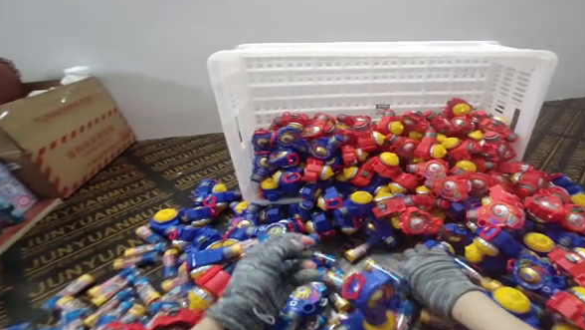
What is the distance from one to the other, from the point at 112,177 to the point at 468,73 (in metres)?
1.05

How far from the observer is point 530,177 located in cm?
54.8

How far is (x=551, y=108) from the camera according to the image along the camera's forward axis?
1073 millimetres

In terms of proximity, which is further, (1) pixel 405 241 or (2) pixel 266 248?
(1) pixel 405 241

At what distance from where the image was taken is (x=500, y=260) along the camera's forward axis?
47.3 centimetres

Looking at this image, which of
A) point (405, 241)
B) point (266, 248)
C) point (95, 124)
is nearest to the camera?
point (266, 248)

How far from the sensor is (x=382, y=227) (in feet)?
1.97

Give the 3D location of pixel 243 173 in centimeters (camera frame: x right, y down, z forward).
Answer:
(-9.3, 1.9, 65.9)

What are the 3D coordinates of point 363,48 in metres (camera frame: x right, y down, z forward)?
(0.136, -0.297, 0.554)

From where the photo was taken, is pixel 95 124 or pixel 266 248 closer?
pixel 266 248

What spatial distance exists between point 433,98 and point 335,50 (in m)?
0.32

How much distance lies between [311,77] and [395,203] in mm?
401

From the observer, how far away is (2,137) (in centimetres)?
82.8

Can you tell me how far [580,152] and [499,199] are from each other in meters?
0.56

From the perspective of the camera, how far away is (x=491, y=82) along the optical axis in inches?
24.83

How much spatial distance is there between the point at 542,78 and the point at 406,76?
0.27 metres

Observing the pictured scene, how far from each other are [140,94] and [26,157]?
46.3cm

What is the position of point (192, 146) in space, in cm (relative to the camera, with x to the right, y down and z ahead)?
(-34.0, -9.1, 115.9)

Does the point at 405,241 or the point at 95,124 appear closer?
the point at 405,241

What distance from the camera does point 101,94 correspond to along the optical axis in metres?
1.08

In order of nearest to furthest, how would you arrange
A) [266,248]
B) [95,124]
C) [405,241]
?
[266,248] < [405,241] < [95,124]

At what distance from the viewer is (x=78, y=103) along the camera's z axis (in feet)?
3.25

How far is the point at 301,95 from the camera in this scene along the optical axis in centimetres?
71.0
